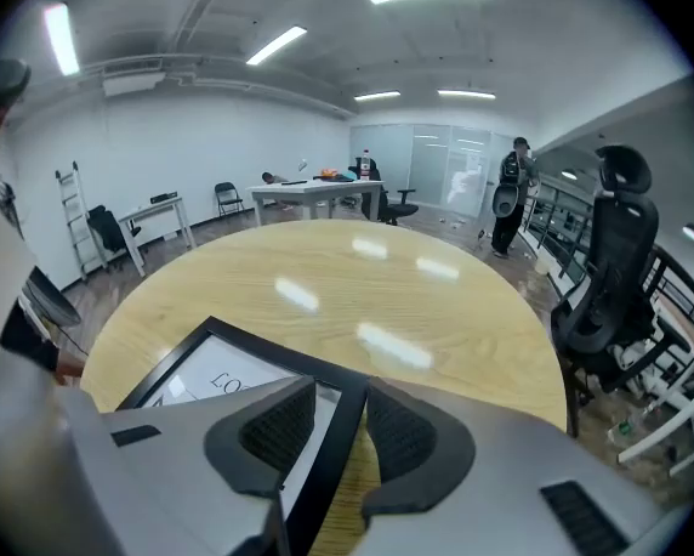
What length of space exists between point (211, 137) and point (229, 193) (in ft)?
4.24

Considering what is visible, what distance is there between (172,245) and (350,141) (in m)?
6.13

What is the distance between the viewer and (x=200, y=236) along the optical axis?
265.5 centimetres

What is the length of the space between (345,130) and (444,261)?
292.98 inches

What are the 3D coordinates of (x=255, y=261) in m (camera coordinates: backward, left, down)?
(-0.278, 0.149, -0.028)

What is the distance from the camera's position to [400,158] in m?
5.08

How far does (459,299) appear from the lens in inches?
8.38

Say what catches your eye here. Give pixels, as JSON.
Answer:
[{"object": "office chair", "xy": [614, 260]}]

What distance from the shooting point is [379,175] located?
240.6 centimetres

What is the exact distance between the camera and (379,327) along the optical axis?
0.569ft

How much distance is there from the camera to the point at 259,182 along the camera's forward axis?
4010mm

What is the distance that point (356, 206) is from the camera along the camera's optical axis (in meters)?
4.31

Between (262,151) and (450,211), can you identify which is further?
(450,211)

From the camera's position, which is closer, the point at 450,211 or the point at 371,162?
the point at 371,162

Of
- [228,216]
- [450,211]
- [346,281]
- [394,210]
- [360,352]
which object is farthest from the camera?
[450,211]

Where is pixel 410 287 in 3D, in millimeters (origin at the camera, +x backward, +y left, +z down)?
(-232, -83, 11)

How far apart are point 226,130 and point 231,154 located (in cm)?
55.8

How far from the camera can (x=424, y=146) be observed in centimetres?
458.2
